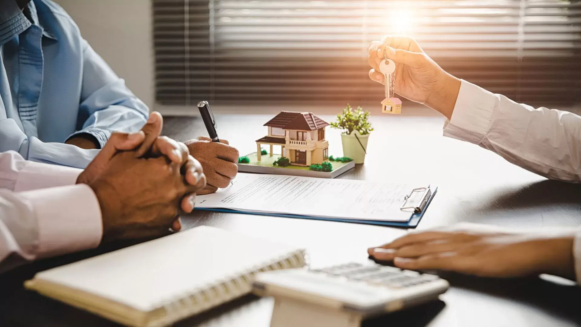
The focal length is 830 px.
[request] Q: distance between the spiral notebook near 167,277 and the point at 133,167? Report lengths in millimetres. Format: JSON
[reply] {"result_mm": 165}
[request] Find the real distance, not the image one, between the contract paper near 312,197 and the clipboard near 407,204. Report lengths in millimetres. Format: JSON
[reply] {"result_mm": 114}
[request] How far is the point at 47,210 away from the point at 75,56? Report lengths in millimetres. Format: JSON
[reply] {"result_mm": 574}
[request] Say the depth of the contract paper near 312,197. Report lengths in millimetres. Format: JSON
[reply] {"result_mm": 996}
